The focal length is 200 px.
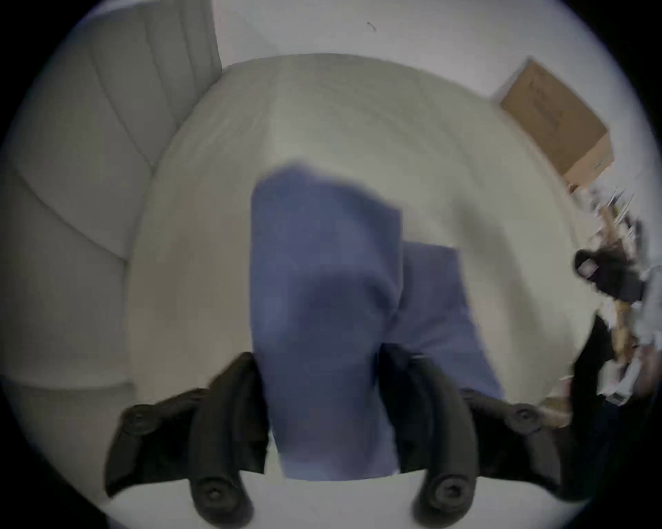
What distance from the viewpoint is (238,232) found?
0.196 metres

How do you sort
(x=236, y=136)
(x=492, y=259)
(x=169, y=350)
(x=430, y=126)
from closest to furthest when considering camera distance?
(x=169, y=350) → (x=492, y=259) → (x=236, y=136) → (x=430, y=126)

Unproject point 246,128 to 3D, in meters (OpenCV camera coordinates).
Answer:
(-0.141, -0.228, 0.254)

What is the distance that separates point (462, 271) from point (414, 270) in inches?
2.58

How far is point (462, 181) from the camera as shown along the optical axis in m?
0.237

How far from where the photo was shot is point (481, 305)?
178 mm

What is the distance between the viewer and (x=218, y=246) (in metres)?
0.191

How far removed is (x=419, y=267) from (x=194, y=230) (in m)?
0.255

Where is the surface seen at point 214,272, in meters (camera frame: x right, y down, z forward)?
(-0.123, 0.007, 0.183)

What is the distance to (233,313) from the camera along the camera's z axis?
173 millimetres

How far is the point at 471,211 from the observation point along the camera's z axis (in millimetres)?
220

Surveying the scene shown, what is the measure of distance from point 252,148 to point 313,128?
98 mm

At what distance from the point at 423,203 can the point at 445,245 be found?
0.059m

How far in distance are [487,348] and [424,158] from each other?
0.271 metres

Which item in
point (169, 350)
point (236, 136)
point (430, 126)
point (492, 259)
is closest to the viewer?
point (169, 350)

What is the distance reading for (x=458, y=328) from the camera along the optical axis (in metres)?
0.167

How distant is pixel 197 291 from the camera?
177 millimetres

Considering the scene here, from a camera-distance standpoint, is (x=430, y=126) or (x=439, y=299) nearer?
(x=439, y=299)

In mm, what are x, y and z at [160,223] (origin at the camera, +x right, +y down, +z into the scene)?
(-234, -57, 197)

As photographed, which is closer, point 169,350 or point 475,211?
point 169,350

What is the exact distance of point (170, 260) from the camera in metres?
0.184

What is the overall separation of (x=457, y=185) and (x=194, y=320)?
0.378 m

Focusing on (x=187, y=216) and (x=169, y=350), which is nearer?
(x=169, y=350)
